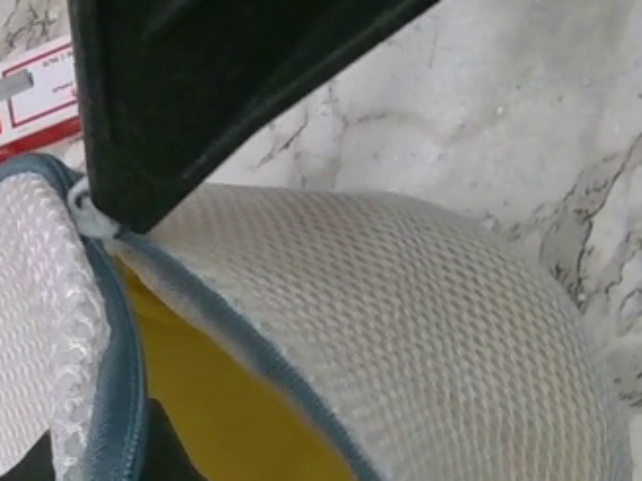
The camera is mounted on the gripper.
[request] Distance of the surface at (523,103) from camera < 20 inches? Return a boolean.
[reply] True
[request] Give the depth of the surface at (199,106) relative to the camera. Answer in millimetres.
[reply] 134 millimetres.
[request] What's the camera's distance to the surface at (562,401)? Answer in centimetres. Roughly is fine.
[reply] 18 centimetres.
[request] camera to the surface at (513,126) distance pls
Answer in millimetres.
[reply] 318 millimetres.
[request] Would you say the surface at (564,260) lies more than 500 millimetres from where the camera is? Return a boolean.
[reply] False
